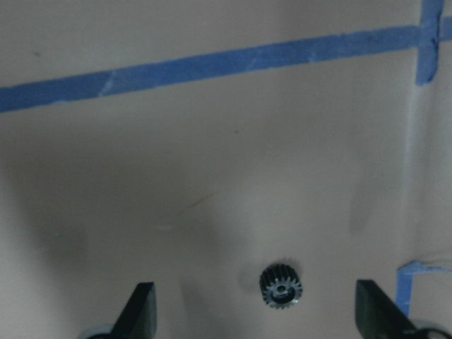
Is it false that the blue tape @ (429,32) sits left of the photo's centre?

Yes.

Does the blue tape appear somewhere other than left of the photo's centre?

Yes.

